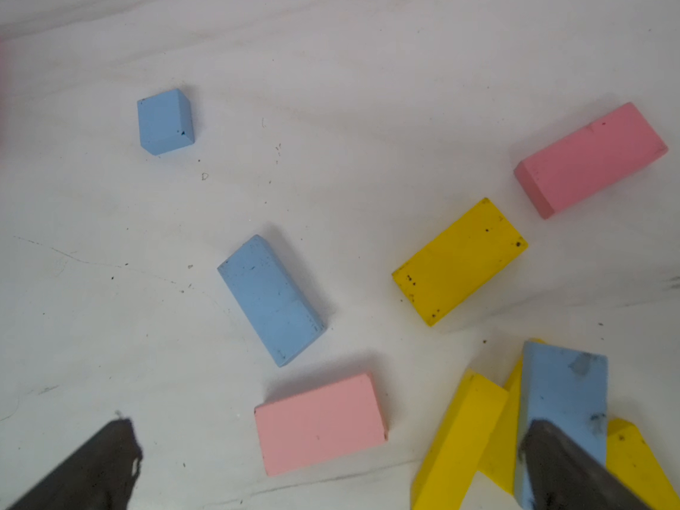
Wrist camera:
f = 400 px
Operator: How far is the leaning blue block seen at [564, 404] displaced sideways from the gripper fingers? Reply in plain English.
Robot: The side offset from the fingertips to the leaning blue block seen at [564, 404] works out to 3.8 in right.
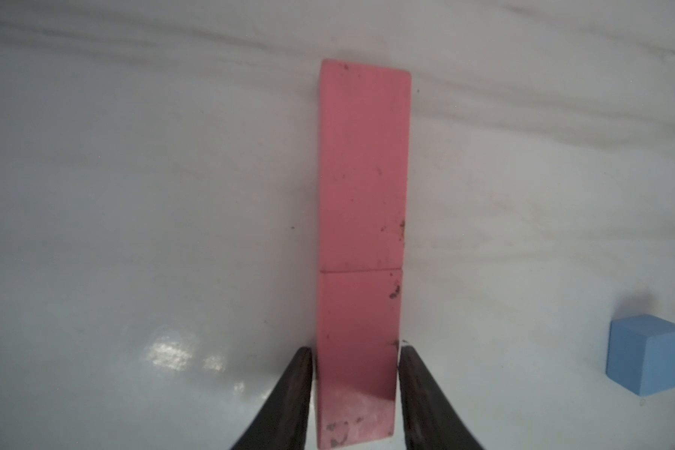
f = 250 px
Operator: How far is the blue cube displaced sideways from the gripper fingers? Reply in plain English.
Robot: The side offset from the fingertips to the blue cube works out to 5.5 in right.
